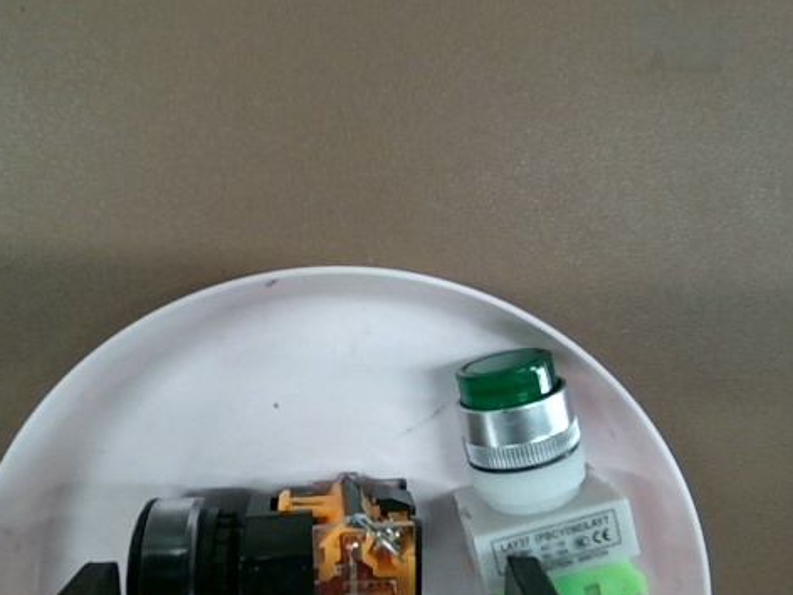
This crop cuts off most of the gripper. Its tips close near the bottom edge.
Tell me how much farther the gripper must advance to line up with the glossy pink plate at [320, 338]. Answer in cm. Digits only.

0.6

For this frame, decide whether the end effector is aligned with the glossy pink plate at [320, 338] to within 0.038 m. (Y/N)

N.

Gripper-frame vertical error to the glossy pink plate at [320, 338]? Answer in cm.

up: 5.9

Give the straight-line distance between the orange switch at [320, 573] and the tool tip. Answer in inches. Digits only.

0.6

